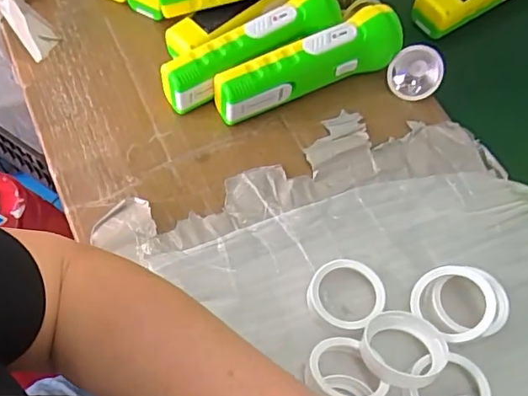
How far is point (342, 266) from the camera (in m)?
0.357
